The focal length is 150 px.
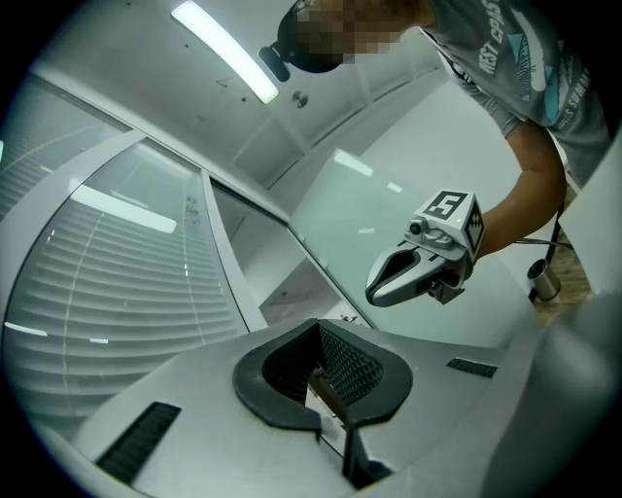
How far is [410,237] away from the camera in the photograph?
0.202 m

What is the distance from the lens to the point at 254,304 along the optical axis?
32.5cm

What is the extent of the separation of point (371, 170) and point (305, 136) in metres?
1.871

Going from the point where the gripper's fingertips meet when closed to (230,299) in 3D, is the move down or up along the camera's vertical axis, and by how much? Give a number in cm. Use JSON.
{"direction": "down", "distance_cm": 6.2}

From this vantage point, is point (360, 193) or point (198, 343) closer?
point (198, 343)

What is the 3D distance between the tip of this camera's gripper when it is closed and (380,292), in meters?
0.085

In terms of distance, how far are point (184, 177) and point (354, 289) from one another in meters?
1.263

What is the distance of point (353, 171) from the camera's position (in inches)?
48.61

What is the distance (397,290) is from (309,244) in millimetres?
1284

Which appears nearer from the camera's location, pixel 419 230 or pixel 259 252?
pixel 419 230

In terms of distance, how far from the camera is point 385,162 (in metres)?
1.654

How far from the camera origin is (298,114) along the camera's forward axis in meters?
1.877

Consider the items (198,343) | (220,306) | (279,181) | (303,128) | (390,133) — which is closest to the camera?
(198,343)

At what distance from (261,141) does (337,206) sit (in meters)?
1.868

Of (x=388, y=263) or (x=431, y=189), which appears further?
(x=431, y=189)

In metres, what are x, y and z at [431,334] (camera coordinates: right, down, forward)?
(0.798, 0.575, 0.735)

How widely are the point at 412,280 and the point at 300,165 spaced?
2.916m

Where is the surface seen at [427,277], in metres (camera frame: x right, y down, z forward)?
(0.135, 0.034, 0.143)

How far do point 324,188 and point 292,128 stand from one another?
1567 millimetres

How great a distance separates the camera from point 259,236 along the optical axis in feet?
8.568

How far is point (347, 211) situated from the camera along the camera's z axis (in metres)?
1.221

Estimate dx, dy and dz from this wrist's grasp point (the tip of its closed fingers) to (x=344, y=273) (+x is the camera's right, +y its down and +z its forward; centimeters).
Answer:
(25.9, 15.5, 105.4)

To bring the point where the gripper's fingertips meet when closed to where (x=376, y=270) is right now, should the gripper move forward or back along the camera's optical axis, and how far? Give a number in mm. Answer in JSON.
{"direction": "forward", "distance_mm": 79}

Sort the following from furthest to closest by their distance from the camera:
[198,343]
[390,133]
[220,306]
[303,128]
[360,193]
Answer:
[303,128] > [390,133] > [360,193] > [220,306] > [198,343]

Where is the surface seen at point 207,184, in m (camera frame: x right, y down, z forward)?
(-0.552, -0.339, 0.647)

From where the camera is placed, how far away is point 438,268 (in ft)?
0.460

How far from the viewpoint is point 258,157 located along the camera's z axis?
2195 millimetres
